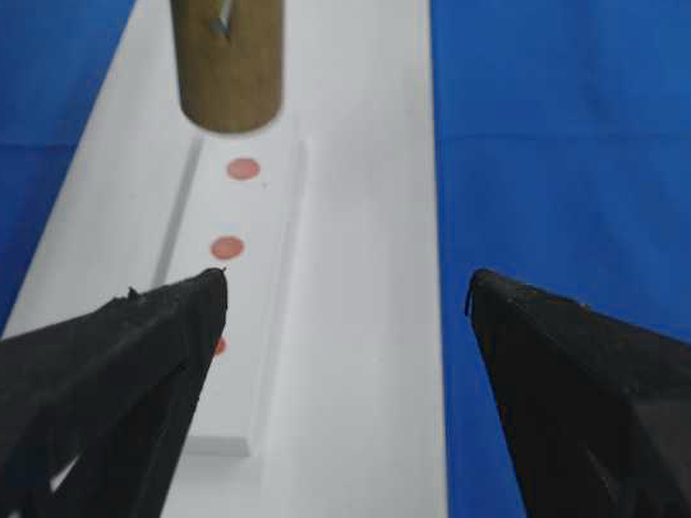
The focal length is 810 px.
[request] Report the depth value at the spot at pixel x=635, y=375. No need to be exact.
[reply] 10 centimeters
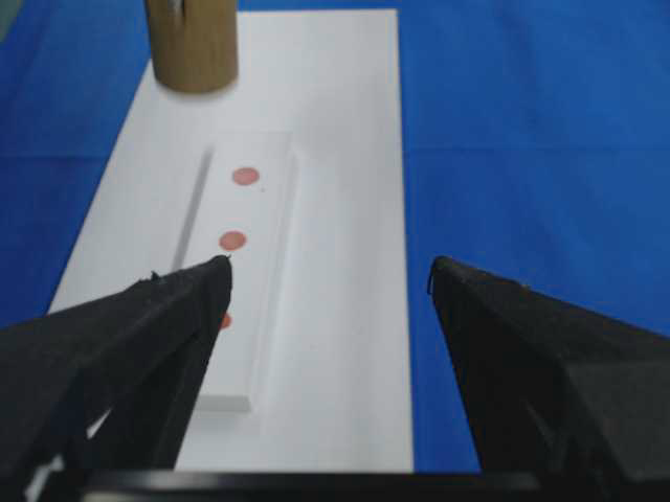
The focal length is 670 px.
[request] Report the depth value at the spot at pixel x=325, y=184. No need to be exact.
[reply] 49 centimeters
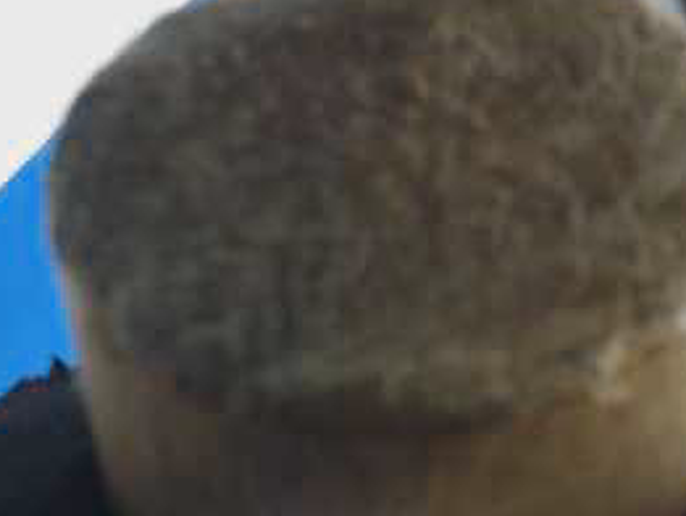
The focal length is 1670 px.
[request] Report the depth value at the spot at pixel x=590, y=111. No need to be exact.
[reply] 10 centimeters
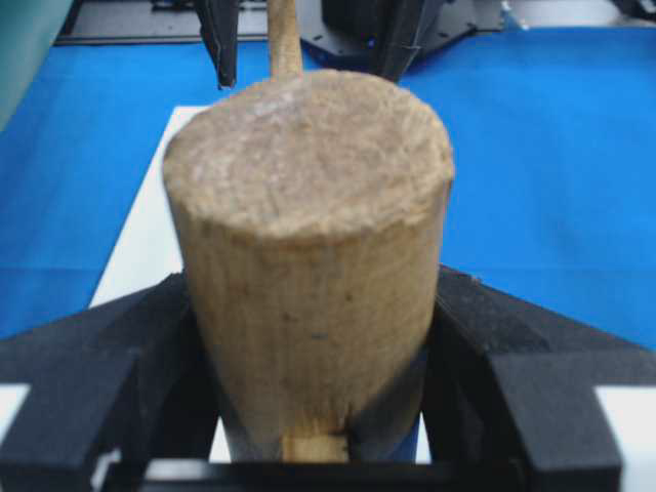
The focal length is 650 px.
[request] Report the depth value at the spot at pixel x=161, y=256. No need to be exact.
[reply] 48 centimeters
